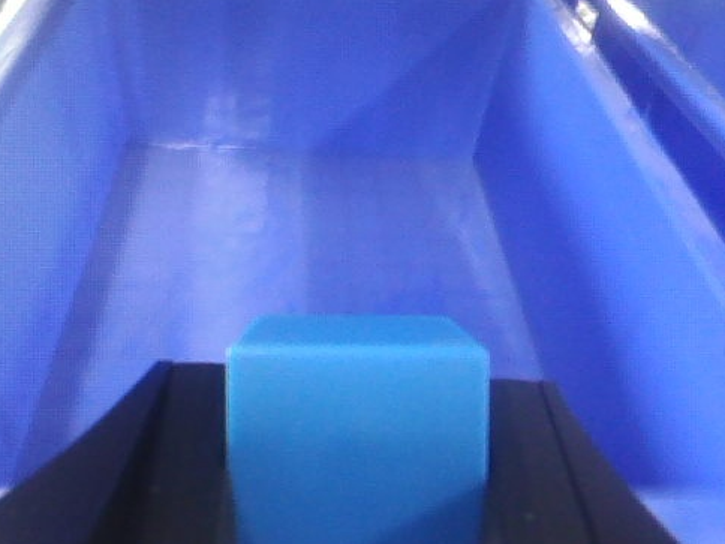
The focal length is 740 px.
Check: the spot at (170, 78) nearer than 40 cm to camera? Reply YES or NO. NO
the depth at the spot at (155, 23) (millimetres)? 557 mm
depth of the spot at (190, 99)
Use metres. 0.602 m
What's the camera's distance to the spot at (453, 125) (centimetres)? 64.9 cm
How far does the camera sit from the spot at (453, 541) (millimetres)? 97 mm
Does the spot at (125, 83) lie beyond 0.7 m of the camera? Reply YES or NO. NO
